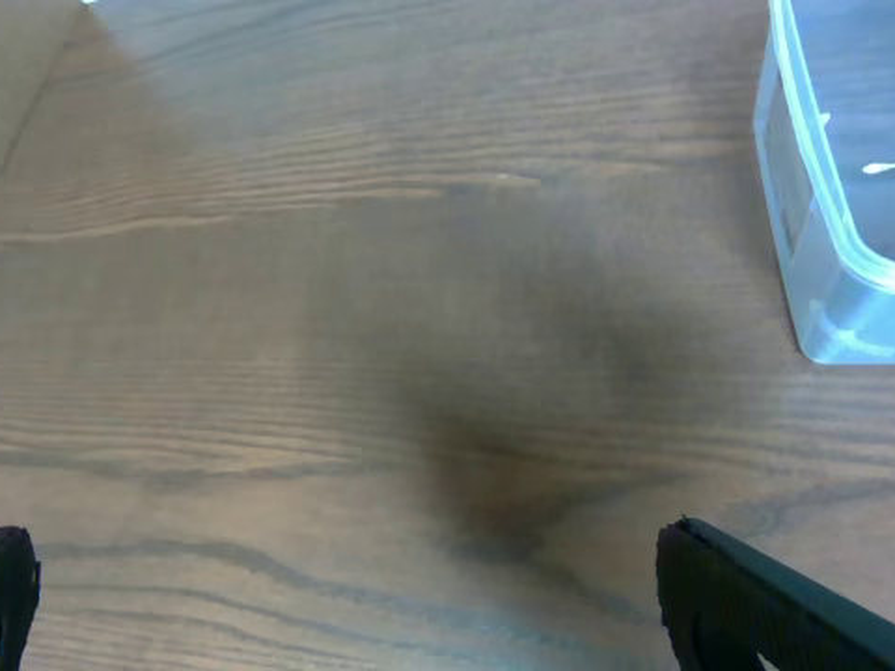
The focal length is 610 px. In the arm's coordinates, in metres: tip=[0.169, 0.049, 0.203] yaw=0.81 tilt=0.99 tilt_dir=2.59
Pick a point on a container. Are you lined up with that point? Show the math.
Container: at (856, 101)
Spot straight below the gripper: (508, 628)
Offset right in the picture ≈ 0.221 m
Offset up in the picture ≈ 0.264 m
Picture right, in the arm's axes = (cos(yaw), sin(yaw)) = (cos(0.81), sin(0.81)) = (0.689, 0.724)
Picture up, in the arm's axes = (-sin(yaw), cos(yaw)) = (-0.724, 0.689)
Move = offset right × picture right + offset up × picture up = 0.221 × (0.689, 0.724) + 0.264 × (-0.724, 0.689) = (-0.039, 0.342) m
Target = tip + move = (0.169, 0.049) + (-0.039, 0.342) = (0.130, 0.391) m
Length of the move = √((-0.039)² + 0.342²) = 0.344 m
Lined up (within 0.02 m)? 0.344 ≥ 0.02, so no
